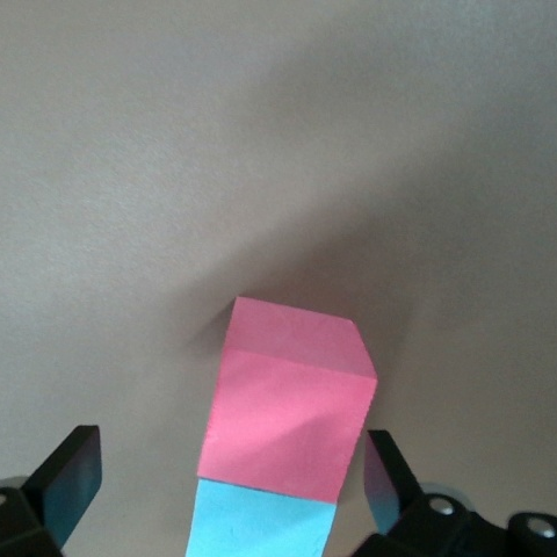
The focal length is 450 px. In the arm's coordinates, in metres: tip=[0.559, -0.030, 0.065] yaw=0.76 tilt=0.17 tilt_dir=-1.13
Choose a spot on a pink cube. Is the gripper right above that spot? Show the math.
Pink cube: at (288, 402)
Spot straight below the gripper: (237, 431)
Gap right in the picture ≈ 0.021 m
Gap up in the picture ≈ 0.013 m
Picture right, in the arm's axes = (cos(yaw), sin(yaw)) = (cos(0.76), sin(0.76)) = (0.725, 0.689)
Picture up, in the arm's axes = (-sin(yaw), cos(yaw)) = (-0.689, 0.725)
Move = gap right · picture right + gap up · picture up = 0.021 · (0.725, 0.689) + 0.013 · (-0.689, 0.725) = (0.006, 0.024) m
Target = tip + move = (0.559, -0.030) + (0.006, 0.024) = (0.565, -0.006) m
Distance to move = √(0.006² + 0.024²) = 0.025 m
Lined up (within 0.02 m)? 0.025 ≥ 0.02, so no
